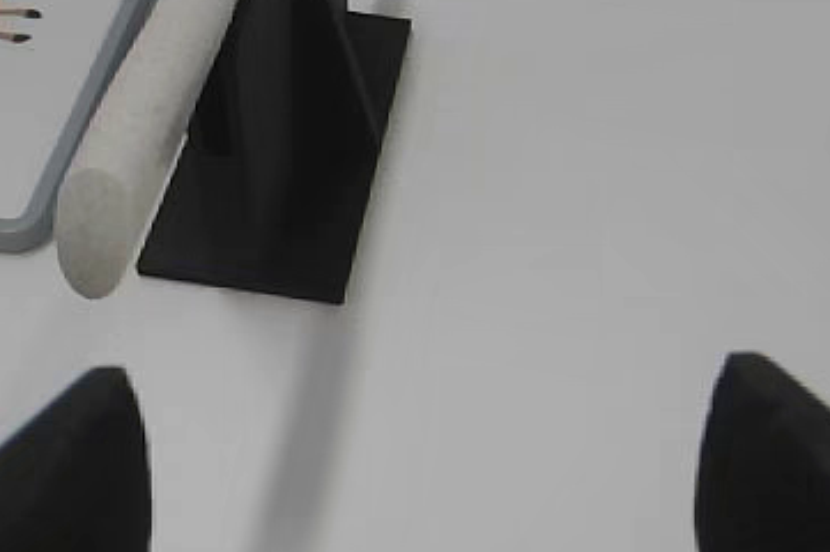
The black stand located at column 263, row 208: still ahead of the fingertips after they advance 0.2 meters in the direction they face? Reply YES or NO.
YES
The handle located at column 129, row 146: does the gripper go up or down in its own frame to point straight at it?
To aim directly at the handle located at column 129, row 146, the end effector must shift, in its own frame, down.
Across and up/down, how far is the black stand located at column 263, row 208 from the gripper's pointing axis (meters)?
The gripper should go 0.056 meters left and 0.090 meters down.
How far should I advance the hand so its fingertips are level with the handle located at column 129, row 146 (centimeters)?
Roughly 14.8 centimeters.
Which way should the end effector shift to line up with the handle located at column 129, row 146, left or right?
Left, I think.
